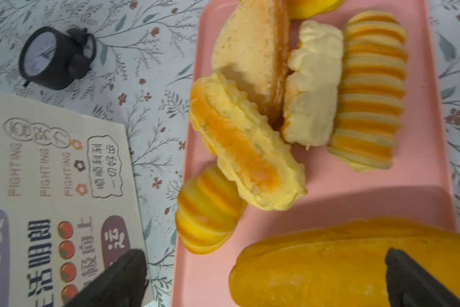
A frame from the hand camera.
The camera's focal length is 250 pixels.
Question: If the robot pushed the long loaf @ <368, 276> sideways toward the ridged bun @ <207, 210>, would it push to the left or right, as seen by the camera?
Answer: Left.

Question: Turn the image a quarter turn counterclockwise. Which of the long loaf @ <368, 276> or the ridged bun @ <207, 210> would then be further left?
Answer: The ridged bun.

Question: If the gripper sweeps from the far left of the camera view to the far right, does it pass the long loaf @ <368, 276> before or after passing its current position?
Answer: After.

